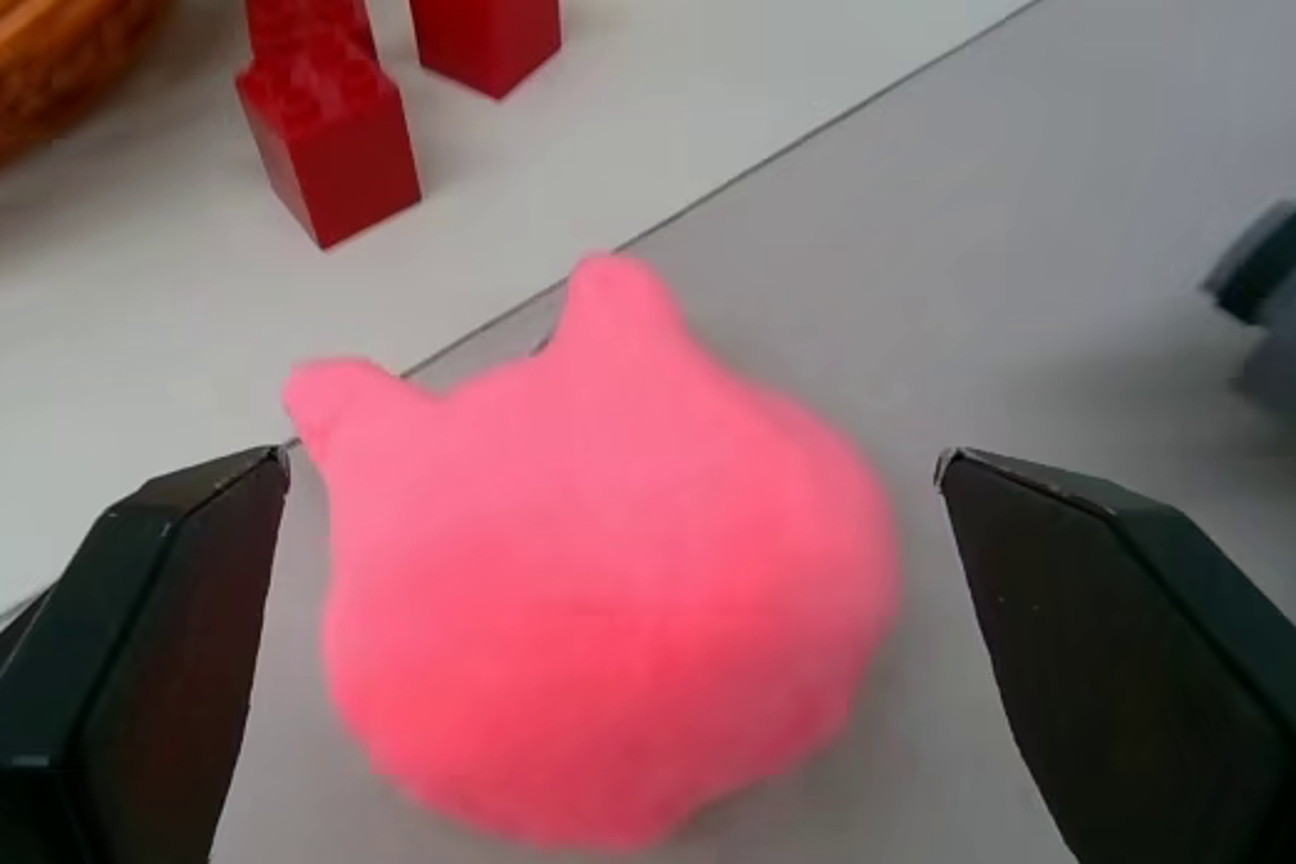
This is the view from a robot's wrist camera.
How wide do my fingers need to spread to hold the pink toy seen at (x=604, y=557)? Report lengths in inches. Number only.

3.6

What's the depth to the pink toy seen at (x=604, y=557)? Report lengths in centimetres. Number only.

14.1

